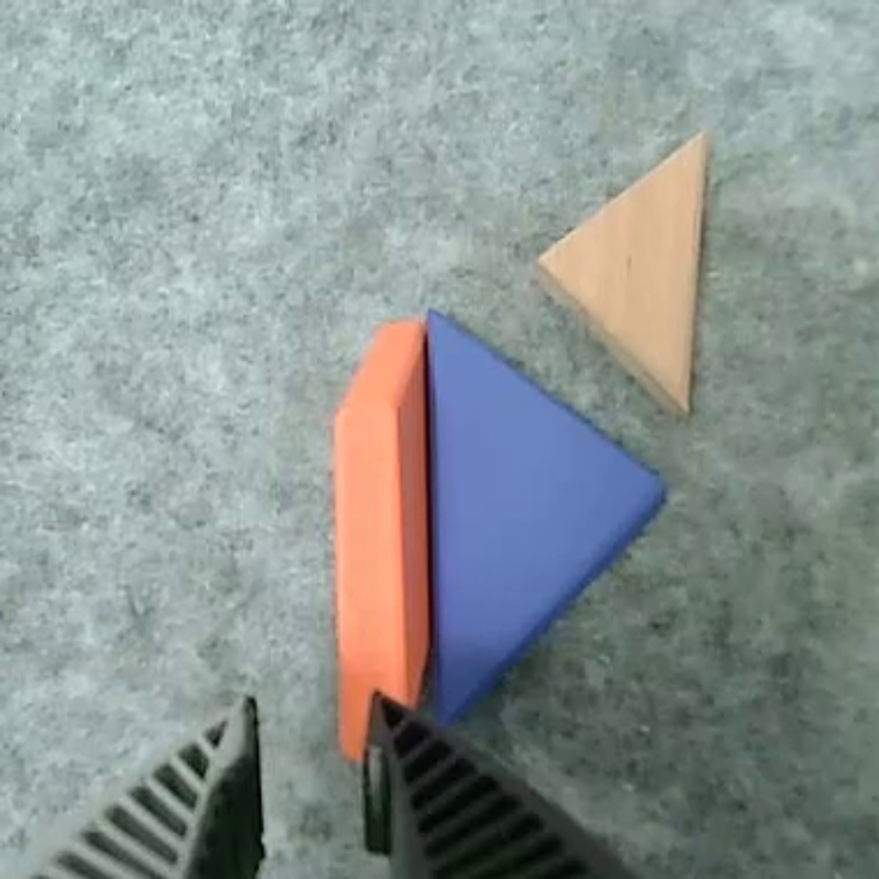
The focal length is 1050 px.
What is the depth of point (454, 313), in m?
0.164
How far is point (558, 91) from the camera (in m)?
0.167
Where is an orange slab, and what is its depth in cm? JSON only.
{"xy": [382, 542], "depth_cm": 13.6}
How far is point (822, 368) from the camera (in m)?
0.149
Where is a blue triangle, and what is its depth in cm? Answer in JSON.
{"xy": [523, 507], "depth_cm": 14.4}
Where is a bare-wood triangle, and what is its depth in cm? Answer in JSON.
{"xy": [641, 267], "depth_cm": 15.1}
